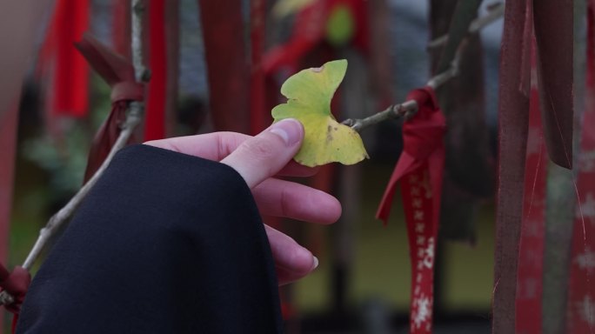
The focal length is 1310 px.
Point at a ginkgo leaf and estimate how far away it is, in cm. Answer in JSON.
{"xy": [319, 116], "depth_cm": 66.5}
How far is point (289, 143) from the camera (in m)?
0.64
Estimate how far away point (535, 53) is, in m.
0.67
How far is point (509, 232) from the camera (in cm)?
65.4
